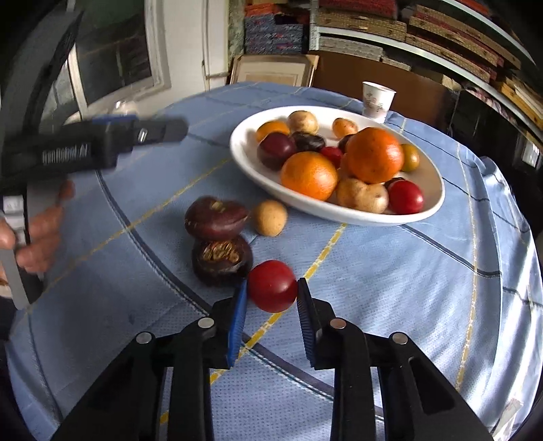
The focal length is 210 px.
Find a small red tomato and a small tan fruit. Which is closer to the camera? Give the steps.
Small red tomato: pixel (272, 287), depth: about 11.6 cm
Small tan fruit: pixel (270, 215), depth: about 15.7 cm
Comparison: 11.6 < 15.7
Closer: small red tomato
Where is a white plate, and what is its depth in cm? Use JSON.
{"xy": [427, 176], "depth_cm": 20.2}
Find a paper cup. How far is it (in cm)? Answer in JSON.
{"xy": [377, 97], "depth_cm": 32.9}
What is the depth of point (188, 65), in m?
1.015
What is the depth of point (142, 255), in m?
0.156
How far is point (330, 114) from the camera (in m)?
0.293
